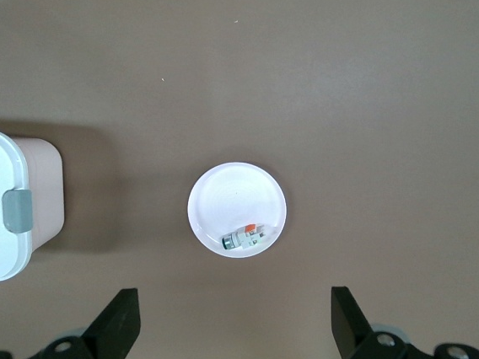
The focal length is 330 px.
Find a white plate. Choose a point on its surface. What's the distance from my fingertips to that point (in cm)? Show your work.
Where the fingertips would meet: pixel (235, 292), depth ≈ 16.4 cm
White plate: pixel (234, 195), depth ≈ 61.1 cm
Forward = object depth − fingertip depth = 61.1 − 16.4 = 44.7 cm
Right of the fingertips ≈ -3.0 cm
Down from the fingertips ≈ -1.9 cm
Distance = √(forward² + right² + down²) = √(44.7² + (-3.0)² + (-1.9)²) = 44.8 cm
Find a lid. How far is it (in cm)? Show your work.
Position in the image: (8, 195)
Edge pixels: (8, 137), (8, 277)
Size in pixels = 277 − 137 = 140 px
Physical size ≈ 21.2 cm
Depth = focal length × physical size / size in pixels = 330 × 21.2 / 140 = 50.0 cm
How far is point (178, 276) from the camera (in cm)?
65.4
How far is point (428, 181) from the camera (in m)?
0.607
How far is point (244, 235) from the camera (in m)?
0.608
